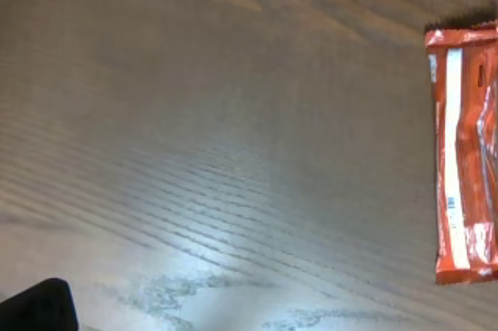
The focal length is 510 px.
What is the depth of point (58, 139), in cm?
35.2
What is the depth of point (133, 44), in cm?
34.8
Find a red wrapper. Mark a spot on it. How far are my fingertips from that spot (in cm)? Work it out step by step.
Where the fingertips would meet: at (309, 308), depth ≈ 9.5 cm
Red wrapper: at (464, 50), depth ≈ 34.2 cm
Ahead = object depth − fingertip depth = 34.2 − 9.5 = 24.7 cm
Right of the fingertips ≈ 10.2 cm
Down from the fingertips ≈ -8.8 cm
Distance = √(ahead² + right² + down²) = √(24.7² + 10.2² + (-8.8)²) = 28.1 cm
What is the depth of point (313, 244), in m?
0.363
